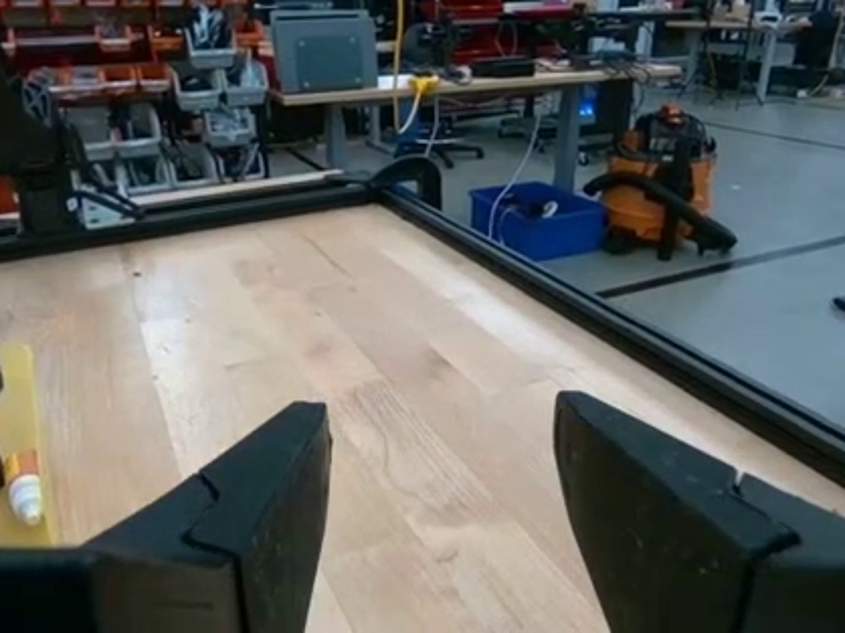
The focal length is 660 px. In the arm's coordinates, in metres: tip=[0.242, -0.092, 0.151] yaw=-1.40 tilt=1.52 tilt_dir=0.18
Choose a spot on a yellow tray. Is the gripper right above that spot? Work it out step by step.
Yellow tray: at (11, 415)
Where the gripper would land: below the image
Offset right in the image ~ -0.215 m
Offset up in the image ~ 0.203 m
Image right, in the arm's axes = (cos(yaw), sin(yaw)) = (cos(-1.40), sin(-1.40)) = (0.170, -0.985)
Image up, in the arm's axes = (-sin(yaw), cos(yaw)) = (0.985, 0.170)
Move = offset right * image right + offset up * image up = -0.215 * (0.170, -0.985) + 0.203 * (0.985, 0.170) = (0.163, 0.246) m
New position = tip + move = (0.242, -0.092) + (0.163, 0.246) = (0.405, 0.154) m
Length of the move = sqrt(0.163**2 + 0.246**2) = 0.295 m
Lined up (within 0.02 m)? 0.295 >= 0.02, so no
